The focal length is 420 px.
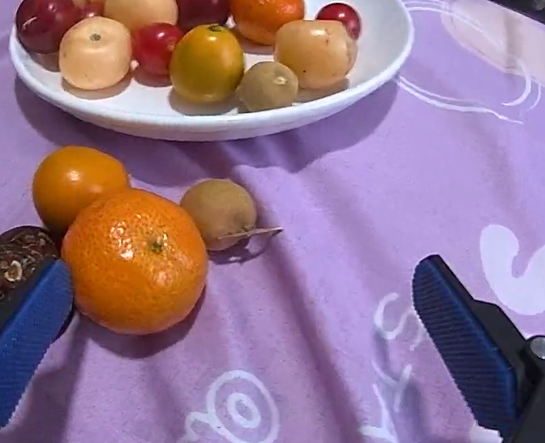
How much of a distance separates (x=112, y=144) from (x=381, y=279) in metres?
0.139

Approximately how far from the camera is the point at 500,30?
312 mm

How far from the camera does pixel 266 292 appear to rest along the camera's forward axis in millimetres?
153

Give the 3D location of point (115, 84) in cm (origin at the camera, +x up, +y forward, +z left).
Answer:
(7.4, 20.8, 8.7)

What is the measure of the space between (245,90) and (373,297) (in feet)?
0.352

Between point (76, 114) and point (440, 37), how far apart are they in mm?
268

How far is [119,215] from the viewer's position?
0.117 metres

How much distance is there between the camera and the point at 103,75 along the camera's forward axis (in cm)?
19.0

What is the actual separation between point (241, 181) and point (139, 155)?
5.1 cm

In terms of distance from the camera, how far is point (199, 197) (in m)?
0.150

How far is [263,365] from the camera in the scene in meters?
0.136

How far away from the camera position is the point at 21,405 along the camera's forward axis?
116 millimetres

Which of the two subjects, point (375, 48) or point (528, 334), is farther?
point (375, 48)

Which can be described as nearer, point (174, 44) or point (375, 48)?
point (174, 44)

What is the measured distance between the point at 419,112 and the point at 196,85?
129 millimetres

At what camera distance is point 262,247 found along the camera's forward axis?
165mm

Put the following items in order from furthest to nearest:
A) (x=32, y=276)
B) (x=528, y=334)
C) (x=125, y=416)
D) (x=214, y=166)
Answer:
(x=214, y=166) > (x=528, y=334) > (x=125, y=416) > (x=32, y=276)

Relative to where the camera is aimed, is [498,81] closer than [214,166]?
No

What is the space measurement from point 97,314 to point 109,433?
0.142 feet

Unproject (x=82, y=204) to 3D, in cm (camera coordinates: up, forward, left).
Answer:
(0.4, 13.6, 6.7)

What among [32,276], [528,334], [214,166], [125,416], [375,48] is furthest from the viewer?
[375,48]

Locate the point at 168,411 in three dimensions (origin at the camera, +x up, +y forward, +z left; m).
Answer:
(-0.064, 0.124, 0.032)

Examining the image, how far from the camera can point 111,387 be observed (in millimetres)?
126
